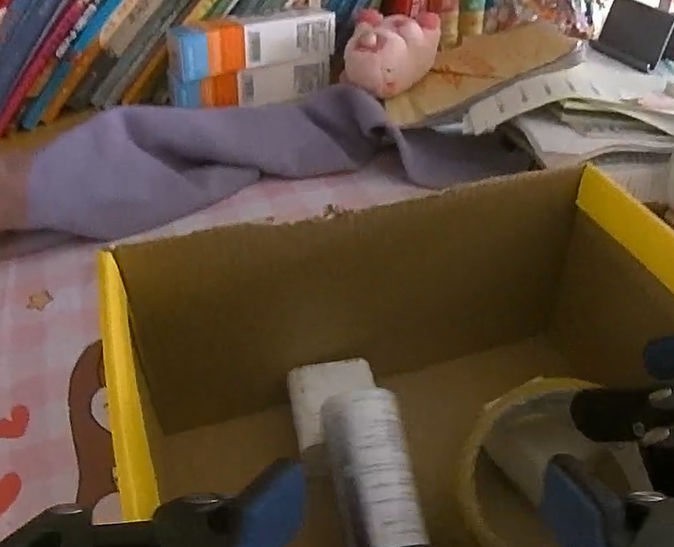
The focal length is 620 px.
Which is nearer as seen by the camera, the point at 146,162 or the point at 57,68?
the point at 146,162

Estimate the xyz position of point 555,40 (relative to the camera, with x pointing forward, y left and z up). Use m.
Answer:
(0.524, -0.198, 0.224)

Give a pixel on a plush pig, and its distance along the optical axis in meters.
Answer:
[392, 50], 0.519 meters

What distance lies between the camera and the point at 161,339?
0.271m

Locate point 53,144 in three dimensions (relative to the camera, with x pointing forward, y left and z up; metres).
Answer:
(0.432, 0.220, 0.101)

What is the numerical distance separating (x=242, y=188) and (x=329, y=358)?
24.0cm

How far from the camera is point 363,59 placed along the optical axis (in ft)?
1.703

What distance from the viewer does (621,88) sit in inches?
18.92

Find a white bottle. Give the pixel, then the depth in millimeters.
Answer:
[380, 494], 233 millimeters

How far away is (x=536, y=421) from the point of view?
261 millimetres

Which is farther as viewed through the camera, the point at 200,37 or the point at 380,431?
the point at 200,37

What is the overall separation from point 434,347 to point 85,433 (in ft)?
0.661

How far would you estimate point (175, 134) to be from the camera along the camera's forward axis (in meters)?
0.489

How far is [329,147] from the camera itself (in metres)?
0.527

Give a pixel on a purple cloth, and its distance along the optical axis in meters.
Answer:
[162,165], 0.481 meters

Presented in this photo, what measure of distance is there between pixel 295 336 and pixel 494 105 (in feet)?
0.992

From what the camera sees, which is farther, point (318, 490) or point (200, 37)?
point (200, 37)

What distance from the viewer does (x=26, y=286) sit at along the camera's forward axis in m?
0.416

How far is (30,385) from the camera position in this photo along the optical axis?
0.341 m

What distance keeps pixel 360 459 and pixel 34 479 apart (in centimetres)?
18.2

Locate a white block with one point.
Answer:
[331,387]

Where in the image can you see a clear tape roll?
(508, 478)
